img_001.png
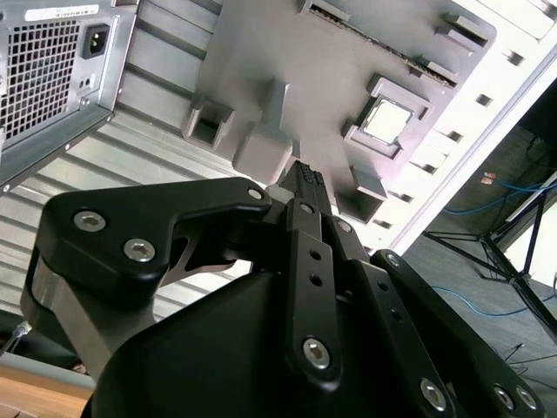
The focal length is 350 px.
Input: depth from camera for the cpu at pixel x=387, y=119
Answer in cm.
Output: 31.2
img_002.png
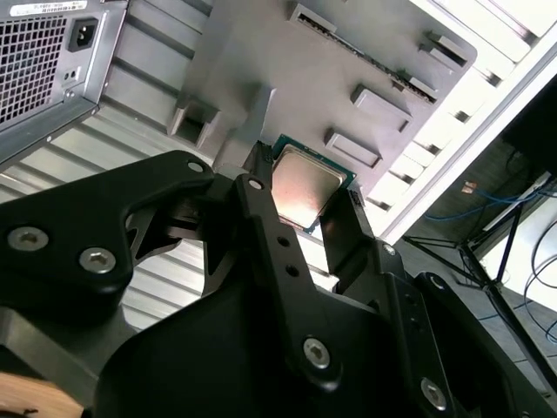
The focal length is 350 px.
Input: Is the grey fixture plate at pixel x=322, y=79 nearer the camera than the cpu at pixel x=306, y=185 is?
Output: No
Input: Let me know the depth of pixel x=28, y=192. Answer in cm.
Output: 39.2
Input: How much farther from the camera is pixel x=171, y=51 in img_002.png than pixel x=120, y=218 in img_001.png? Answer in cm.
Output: 22.9
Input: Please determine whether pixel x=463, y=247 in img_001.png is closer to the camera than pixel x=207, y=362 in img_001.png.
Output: No
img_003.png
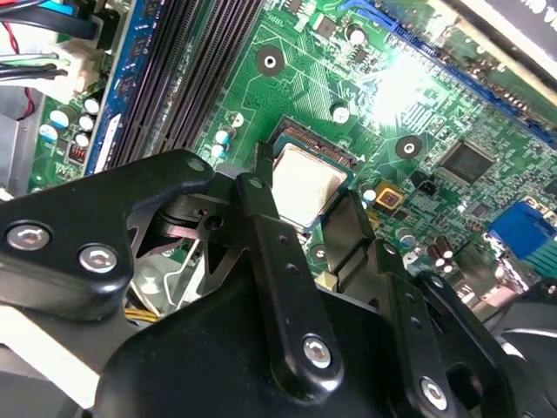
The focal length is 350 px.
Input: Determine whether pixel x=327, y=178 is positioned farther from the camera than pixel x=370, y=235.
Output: Yes
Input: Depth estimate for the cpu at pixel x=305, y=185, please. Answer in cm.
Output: 15.2
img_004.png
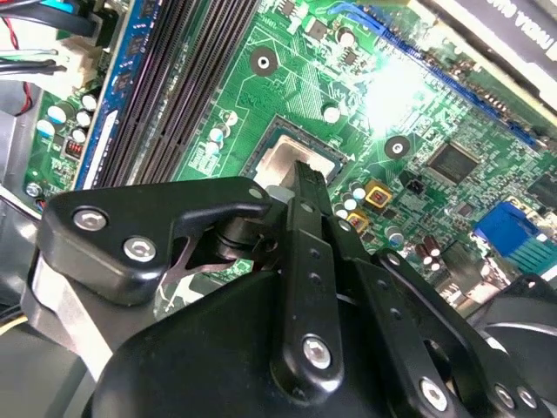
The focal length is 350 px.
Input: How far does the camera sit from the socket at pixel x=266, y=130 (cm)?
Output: 16.5
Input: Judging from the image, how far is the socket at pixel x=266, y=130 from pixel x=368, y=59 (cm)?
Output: 5.5
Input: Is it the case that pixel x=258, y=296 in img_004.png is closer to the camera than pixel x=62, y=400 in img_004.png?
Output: Yes
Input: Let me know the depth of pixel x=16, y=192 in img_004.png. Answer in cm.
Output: 18.8
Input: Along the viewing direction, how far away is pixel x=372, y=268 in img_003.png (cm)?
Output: 11.3
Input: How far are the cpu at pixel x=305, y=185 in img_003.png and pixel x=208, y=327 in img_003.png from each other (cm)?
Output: 9.6
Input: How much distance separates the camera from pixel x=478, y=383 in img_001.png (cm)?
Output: 7.9
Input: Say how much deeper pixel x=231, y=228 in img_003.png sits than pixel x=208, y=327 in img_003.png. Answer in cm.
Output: 4.3
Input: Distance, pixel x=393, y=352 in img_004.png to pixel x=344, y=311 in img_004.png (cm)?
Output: 1.8
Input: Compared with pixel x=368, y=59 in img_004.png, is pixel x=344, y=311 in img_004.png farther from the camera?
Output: No
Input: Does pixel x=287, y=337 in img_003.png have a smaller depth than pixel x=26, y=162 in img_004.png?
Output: Yes
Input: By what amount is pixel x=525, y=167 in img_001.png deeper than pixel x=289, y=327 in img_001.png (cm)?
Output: 119.9
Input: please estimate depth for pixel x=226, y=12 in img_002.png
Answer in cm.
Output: 28.5
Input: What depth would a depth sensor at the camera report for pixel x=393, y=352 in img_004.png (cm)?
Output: 7.3
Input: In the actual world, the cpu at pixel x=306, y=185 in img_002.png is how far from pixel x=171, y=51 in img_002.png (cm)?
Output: 23.2
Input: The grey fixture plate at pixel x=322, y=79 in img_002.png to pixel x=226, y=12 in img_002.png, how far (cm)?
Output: 9.8
